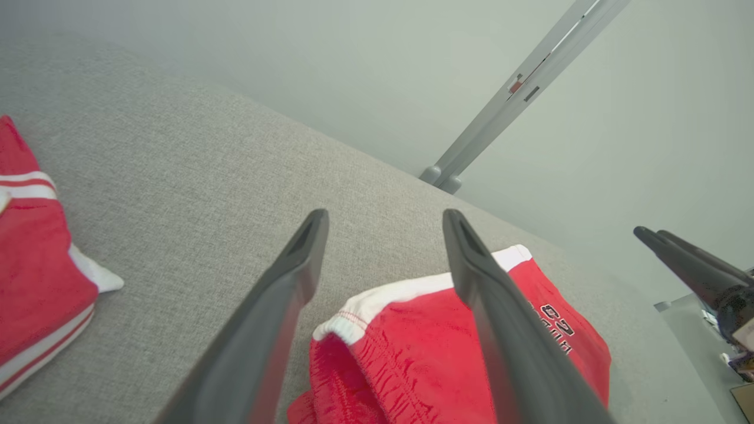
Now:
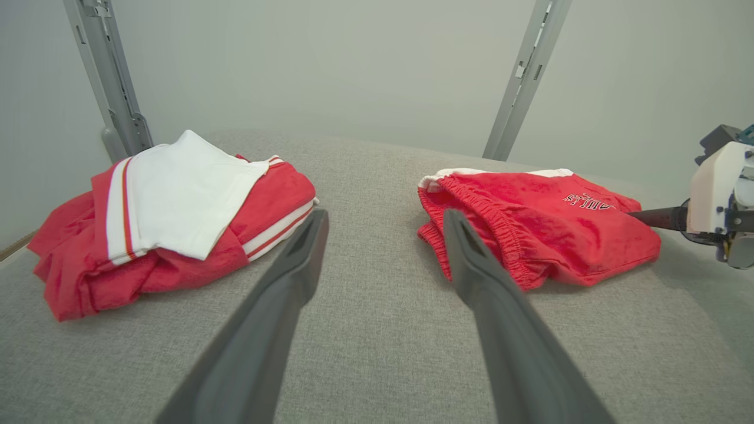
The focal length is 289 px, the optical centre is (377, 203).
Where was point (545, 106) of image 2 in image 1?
[521, 134]
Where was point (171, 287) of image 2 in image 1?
out of view
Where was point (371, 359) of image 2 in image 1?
out of view
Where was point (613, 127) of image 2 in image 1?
[574, 178]
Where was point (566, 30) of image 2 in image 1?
[583, 58]
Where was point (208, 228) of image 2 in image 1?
out of view
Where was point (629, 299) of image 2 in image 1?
out of view
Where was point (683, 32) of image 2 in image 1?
[686, 110]
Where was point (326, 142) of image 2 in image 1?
[215, 115]
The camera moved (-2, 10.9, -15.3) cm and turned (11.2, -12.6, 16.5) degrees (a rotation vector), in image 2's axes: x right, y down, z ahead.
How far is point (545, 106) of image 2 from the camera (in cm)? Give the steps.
Same point in image 1: (521, 134)
Lens distortion: small
Corrected for the turn = (521, 134) rotated by (-11.2, 12.6, -16.5) degrees = (580, 135)
Disparity in x = 580 - 545 = 35 px
Pixels from centre = 580 - 377 = 203 px
Depth = (focal length × move right - pixels from centre × move ahead) / disparity = (289 × (-2) - 203 × (-15.3)) / 35 = (-578 - (-3105.9)) / 35 = 2527.9 / 35 = 72.2 cm
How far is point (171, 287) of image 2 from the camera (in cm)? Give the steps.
Same point in image 1: out of view, so can't triangulate
Estimated depth ≈ 19.6 cm
